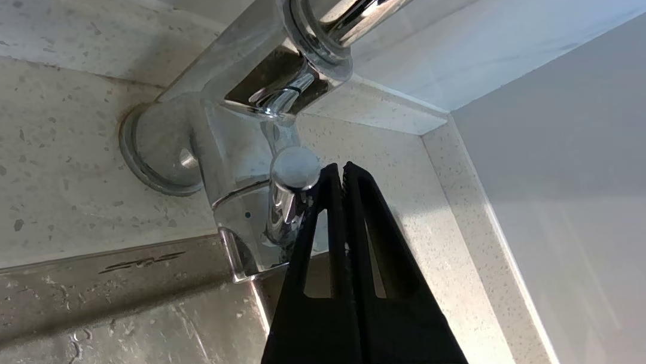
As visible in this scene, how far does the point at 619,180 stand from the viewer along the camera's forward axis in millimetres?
440

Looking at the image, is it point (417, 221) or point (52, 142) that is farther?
point (417, 221)

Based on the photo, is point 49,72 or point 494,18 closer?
point 49,72

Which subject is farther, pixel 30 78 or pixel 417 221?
pixel 417 221

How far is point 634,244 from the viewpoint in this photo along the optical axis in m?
0.433

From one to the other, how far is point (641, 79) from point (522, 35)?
0.158 meters

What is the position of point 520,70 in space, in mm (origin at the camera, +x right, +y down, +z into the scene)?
(234, -132, 474)

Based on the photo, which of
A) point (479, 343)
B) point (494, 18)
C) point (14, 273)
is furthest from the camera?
point (479, 343)

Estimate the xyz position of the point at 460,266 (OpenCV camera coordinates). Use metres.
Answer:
(0.171, 0.105, 0.487)

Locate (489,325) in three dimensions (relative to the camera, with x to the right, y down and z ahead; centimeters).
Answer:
(20.4, 17.6, 47.8)

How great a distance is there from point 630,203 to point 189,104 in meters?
0.478

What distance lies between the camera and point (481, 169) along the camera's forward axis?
0.519 metres

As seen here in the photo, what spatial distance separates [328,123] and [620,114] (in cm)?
32.9

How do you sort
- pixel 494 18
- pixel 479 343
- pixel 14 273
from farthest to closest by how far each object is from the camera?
pixel 479 343
pixel 494 18
pixel 14 273

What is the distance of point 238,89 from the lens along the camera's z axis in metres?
0.169

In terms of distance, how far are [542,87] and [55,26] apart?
496 millimetres

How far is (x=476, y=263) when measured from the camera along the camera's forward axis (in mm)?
509

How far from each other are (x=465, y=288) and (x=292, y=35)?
16.31 inches

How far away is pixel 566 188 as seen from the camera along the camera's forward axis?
0.468 meters

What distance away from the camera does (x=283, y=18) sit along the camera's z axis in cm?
14.9

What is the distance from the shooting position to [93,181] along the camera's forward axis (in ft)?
0.601

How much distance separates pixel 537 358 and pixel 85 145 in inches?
20.77

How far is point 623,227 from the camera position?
0.438 meters
